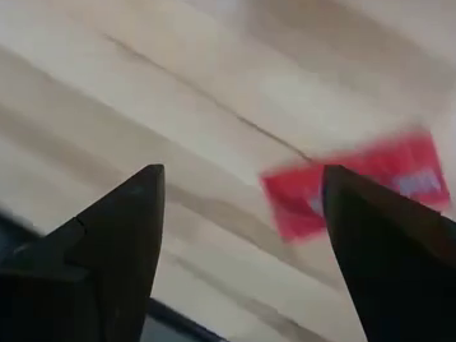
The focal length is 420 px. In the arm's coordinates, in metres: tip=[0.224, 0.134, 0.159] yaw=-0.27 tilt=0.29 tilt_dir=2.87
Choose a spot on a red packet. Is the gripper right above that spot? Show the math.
Red packet: at (399, 161)
Spot straight below the gripper: (307, 55)
Offset right in the picture ≈ 0.064 m
Offset up in the picture ≈ -0.067 m
Picture right, in the arm's axes = (cos(yaw), sin(yaw)) = (cos(-0.27), sin(-0.27)) = (0.964, -0.267)
Picture up, in the arm's axes = (-sin(yaw), cos(yaw)) = (0.267, 0.964)
Move = offset right × picture right + offset up × picture up = 0.064 × (0.964, -0.267) + (-0.067) × (0.267, 0.964) = (0.044, -0.082) m
Goal = tip + move = (0.224, 0.134) + (0.044, -0.082) = (0.268, 0.052) m
Distance to move = √(0.044² + (-0.082)²) = 0.093 m
Lined up (within 0.02 m)? 0.093 ≥ 0.02, so no
